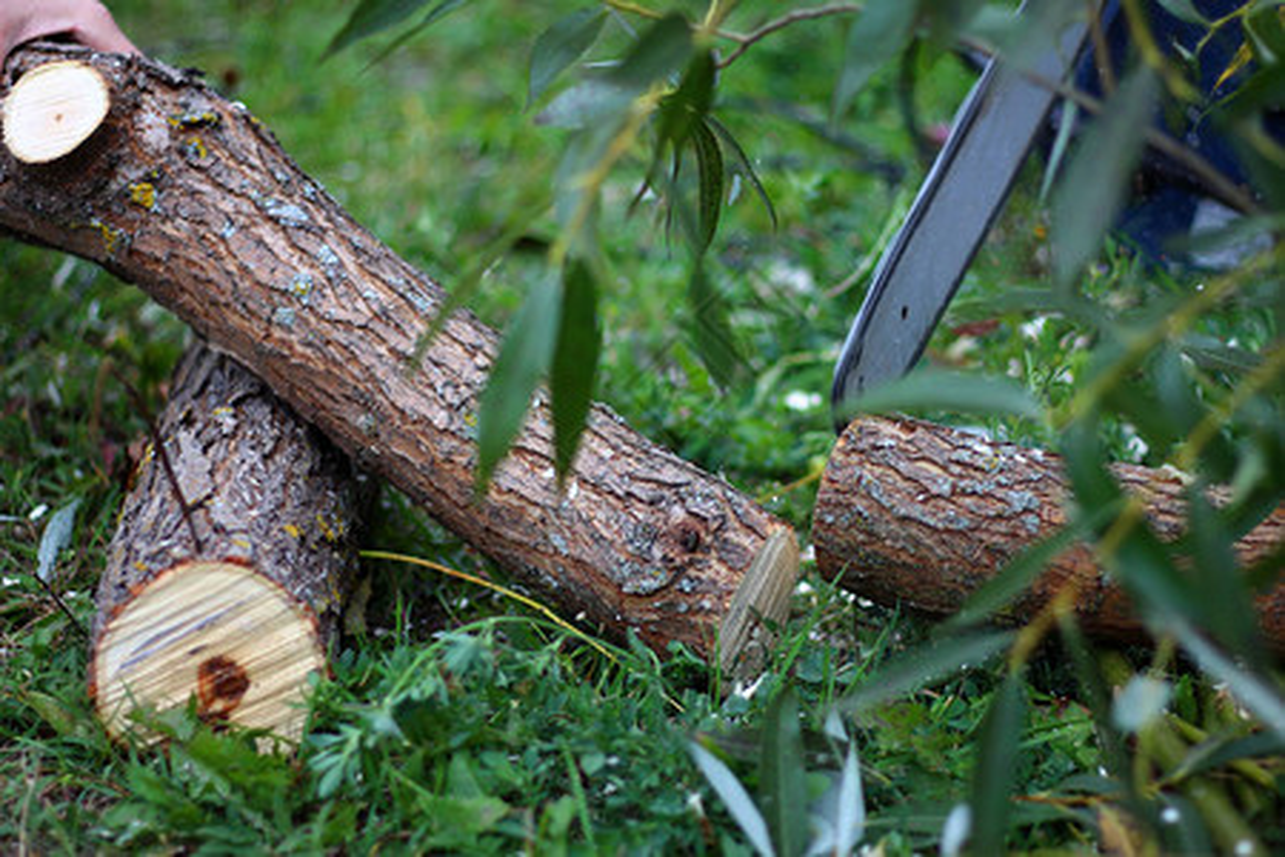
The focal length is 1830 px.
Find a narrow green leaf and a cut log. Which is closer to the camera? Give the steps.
Narrow green leaf: at (575, 361), depth ≈ 70.9 cm
Cut log: at (224, 558), depth ≈ 87.8 cm
Compare the depths: 70.9 < 87.8
Closer to the camera: narrow green leaf
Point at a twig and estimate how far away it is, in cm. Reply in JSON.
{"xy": [1149, 135], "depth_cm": 69.6}
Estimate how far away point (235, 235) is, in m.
0.979
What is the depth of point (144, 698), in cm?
87.0
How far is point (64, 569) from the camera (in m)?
1.054
